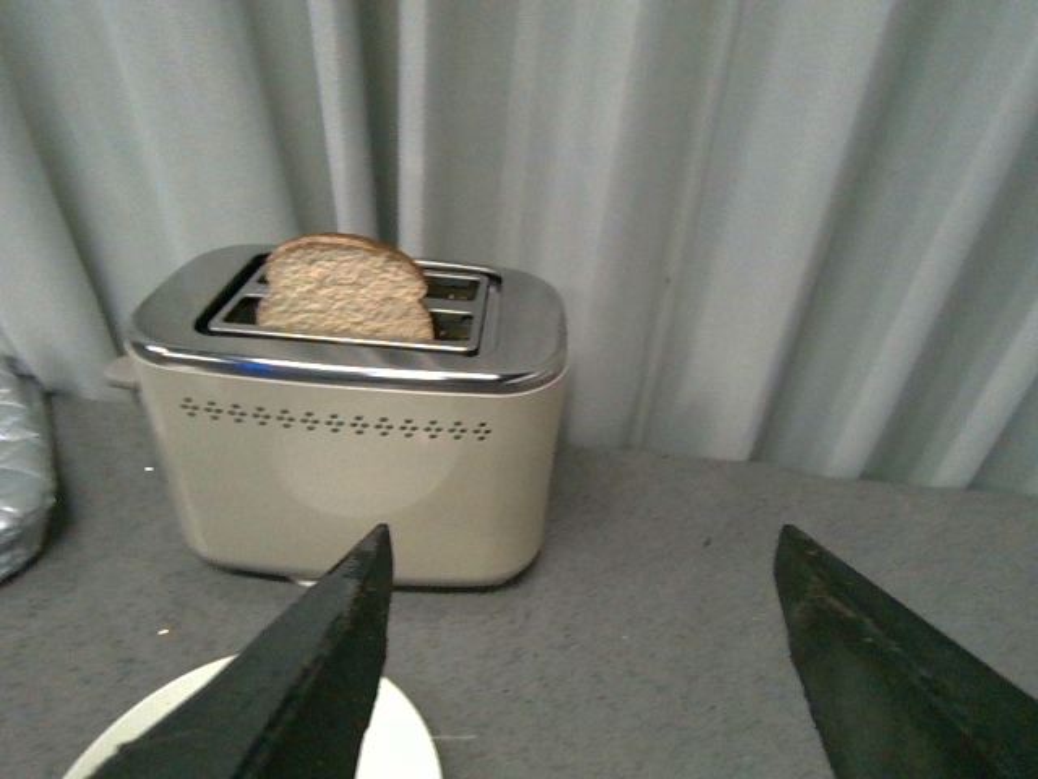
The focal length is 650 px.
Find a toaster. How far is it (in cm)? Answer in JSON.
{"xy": [300, 442], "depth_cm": 36.0}
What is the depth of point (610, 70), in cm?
44.0
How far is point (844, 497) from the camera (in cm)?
57.5
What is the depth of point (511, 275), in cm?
45.7
